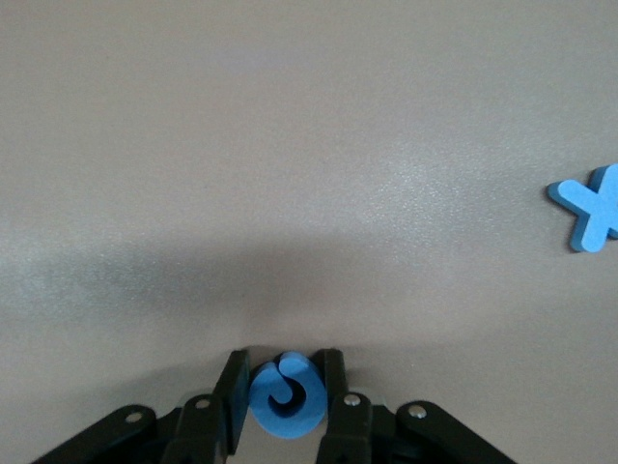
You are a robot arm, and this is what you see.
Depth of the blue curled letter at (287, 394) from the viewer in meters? 0.142
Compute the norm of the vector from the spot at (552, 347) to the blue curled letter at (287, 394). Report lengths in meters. 0.112
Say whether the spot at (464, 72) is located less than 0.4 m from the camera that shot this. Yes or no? Yes
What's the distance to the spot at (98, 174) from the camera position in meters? 0.162
